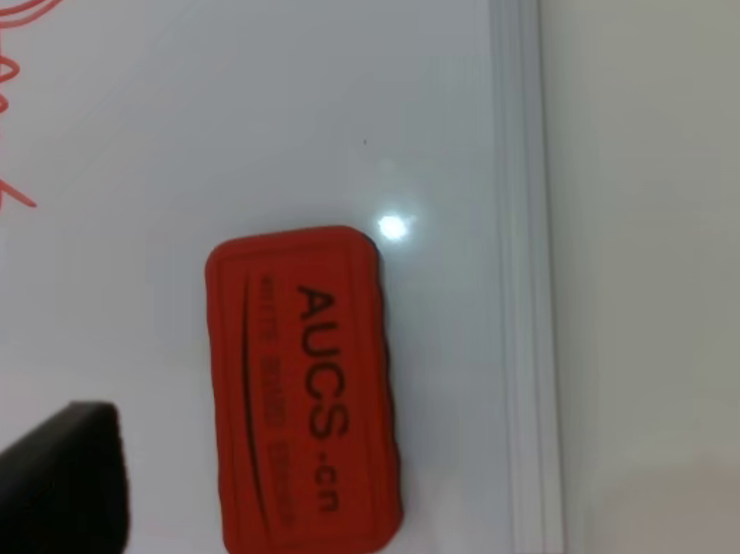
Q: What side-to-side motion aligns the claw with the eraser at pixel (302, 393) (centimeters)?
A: 4 to the left
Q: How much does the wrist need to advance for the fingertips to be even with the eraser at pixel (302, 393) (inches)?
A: 5
